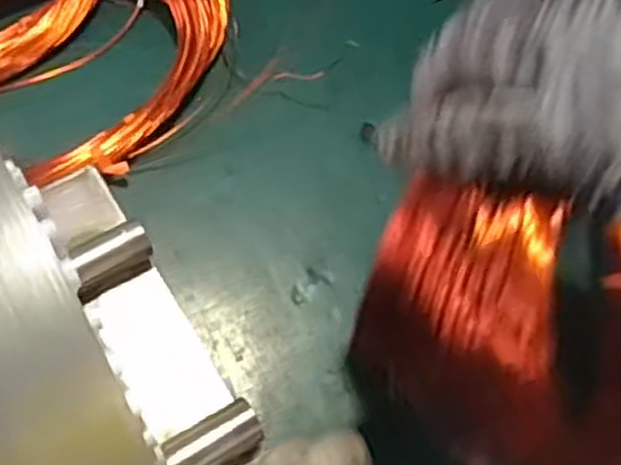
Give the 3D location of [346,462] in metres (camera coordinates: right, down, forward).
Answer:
(0.008, 0.056, 0.217)

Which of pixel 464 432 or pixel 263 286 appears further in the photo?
pixel 263 286

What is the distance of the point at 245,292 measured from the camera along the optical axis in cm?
41.2

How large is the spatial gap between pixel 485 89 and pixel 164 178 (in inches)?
8.07

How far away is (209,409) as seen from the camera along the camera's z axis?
37.1 cm

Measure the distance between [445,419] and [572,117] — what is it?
11.2 cm

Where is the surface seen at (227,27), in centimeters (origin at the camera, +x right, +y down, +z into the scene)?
(-4.6, -11.3, 45.5)

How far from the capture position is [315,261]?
1.372 feet

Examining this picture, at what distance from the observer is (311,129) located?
441 millimetres

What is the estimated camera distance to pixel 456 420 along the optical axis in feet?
0.985

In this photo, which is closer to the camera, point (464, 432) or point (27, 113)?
point (464, 432)

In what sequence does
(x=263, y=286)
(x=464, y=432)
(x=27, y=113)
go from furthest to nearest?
(x=27, y=113), (x=263, y=286), (x=464, y=432)

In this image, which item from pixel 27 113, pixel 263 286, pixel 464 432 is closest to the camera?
pixel 464 432

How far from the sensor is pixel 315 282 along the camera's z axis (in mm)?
414

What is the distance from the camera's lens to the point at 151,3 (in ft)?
1.535

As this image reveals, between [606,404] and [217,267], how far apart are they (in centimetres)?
18.1

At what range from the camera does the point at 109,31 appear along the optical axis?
18.21 inches

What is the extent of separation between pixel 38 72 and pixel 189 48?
88 millimetres

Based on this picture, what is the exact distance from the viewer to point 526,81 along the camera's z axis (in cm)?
26.4

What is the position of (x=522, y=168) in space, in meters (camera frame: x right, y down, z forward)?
(0.066, -0.021, 0.268)

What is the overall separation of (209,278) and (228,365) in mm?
43
